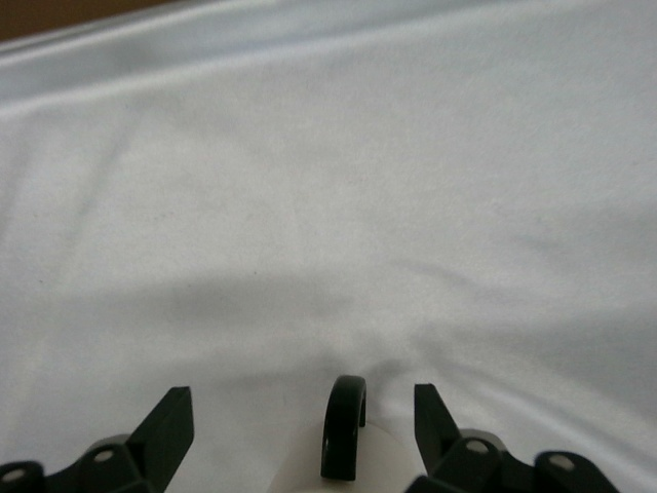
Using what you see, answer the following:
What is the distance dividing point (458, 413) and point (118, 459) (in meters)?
0.255

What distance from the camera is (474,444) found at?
10.7 cm

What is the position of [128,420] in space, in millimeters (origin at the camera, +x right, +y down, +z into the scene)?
(-162, 138, 315)

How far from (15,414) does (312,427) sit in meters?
0.261

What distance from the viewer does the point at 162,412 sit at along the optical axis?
0.422 ft

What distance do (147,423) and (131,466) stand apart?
22mm

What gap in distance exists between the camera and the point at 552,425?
27.7cm

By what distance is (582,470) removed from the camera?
94mm

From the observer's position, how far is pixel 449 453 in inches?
4.12

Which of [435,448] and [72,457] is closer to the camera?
[435,448]

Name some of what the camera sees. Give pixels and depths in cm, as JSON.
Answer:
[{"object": "white mug", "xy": [306, 465], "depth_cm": 23.6}, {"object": "black handle", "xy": [343, 426], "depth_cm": 20.3}]

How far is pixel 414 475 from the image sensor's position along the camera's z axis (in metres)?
0.256

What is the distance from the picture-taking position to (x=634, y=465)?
0.868 feet

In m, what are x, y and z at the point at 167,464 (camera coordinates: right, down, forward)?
(-0.052, 0.070, 0.126)

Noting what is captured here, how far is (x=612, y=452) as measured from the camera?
10.55 inches

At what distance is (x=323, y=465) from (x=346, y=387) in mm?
41
